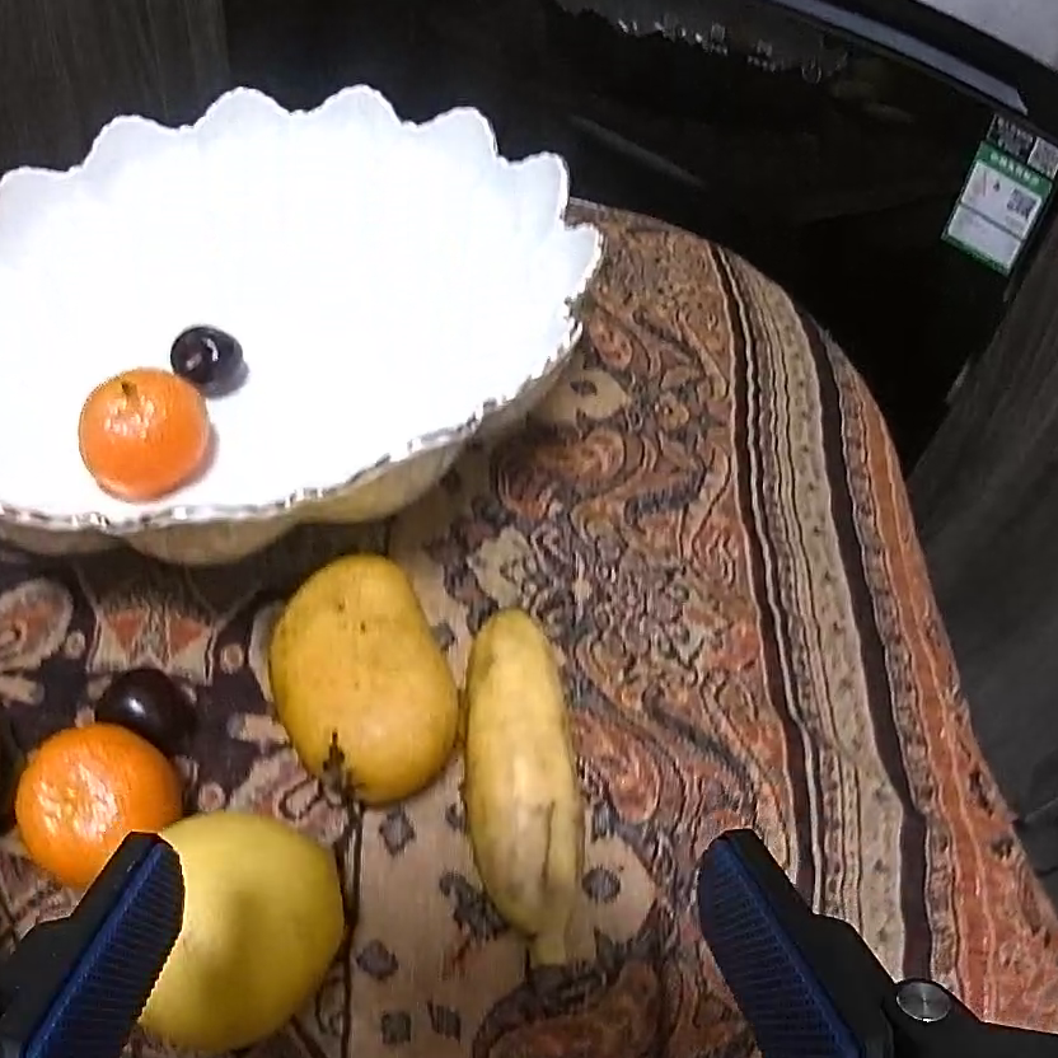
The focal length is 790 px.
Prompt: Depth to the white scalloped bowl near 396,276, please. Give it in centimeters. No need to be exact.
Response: Roughly 32 cm from the viewpoint.

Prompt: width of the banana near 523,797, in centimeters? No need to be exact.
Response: Probably around 3 cm.

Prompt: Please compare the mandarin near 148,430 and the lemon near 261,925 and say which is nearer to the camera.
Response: Going with the lemon.

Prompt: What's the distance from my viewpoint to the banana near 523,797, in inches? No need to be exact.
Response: 8 in or so.

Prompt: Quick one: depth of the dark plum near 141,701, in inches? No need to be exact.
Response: Somewhere near 8 in.

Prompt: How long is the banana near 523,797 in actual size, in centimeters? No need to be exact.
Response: It's about 10 cm long.

